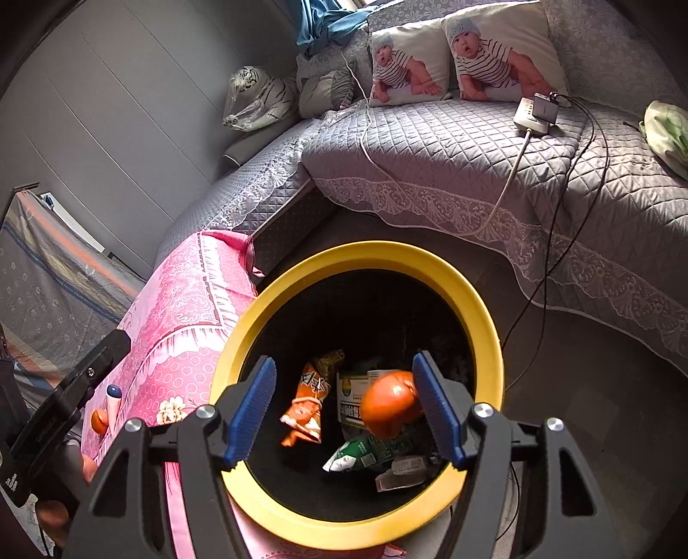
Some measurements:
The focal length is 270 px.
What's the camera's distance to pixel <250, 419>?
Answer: 8.2 cm.
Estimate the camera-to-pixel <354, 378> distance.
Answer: 29.4 cm.
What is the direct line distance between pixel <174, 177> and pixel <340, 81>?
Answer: 132.2 cm.
